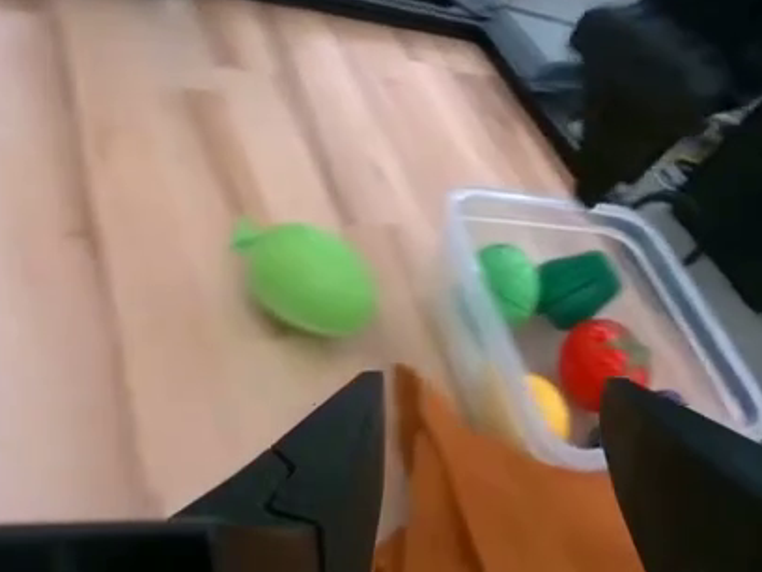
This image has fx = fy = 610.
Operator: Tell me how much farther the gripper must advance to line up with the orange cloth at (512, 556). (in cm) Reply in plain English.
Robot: I'd say 9.2 cm.
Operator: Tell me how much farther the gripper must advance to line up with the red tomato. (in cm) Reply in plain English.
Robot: I'd say 21.1 cm.
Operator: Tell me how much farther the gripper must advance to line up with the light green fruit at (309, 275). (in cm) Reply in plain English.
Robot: I'd say 19.2 cm.
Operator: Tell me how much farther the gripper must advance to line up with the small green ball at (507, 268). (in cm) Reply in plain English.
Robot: I'd say 23.8 cm.
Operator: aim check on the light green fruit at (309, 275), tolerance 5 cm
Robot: no
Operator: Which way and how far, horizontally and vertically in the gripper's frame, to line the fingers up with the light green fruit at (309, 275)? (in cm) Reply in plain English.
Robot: The alignment correction needed for the light green fruit at (309, 275) in the gripper's frame is 7.2 cm to the left and 4.0 cm down.
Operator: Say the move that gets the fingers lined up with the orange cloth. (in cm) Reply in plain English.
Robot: 2.1 cm to the right and 12.2 cm down, then it's aligned.
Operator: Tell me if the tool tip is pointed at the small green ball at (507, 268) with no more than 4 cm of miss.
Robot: no
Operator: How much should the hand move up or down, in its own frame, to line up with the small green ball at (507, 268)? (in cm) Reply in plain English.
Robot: The TCP, moving up or down in the gripper's frame to center on the small green ball at (507, 268), needs to go 5.0 cm down.
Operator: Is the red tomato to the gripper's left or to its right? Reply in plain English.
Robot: Right!
